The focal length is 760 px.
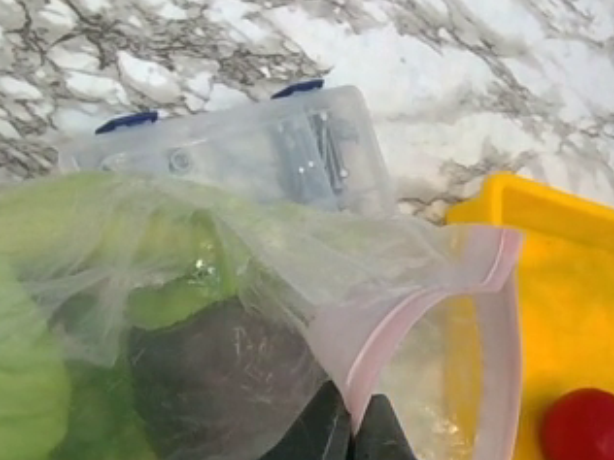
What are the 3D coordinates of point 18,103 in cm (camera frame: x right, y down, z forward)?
(-14.7, -6.3, 41.5)

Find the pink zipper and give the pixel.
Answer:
[409,317]

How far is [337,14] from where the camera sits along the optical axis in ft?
1.842

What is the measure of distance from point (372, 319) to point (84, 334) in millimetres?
124

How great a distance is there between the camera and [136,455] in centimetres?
23.0

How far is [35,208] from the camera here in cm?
27.8

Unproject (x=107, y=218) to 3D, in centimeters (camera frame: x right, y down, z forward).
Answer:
(-6.7, -0.3, 26.7)

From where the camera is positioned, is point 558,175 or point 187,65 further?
point 558,175

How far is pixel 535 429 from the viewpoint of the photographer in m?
0.599

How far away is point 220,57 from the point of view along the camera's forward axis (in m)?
0.495

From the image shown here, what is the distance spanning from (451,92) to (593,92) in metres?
0.215

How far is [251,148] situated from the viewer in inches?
19.28

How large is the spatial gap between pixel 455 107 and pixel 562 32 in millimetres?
195

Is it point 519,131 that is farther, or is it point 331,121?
point 519,131

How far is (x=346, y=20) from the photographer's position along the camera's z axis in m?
0.566

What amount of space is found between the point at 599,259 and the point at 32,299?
23.07 inches

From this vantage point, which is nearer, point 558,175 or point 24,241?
point 24,241

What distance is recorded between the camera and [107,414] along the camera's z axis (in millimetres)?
236
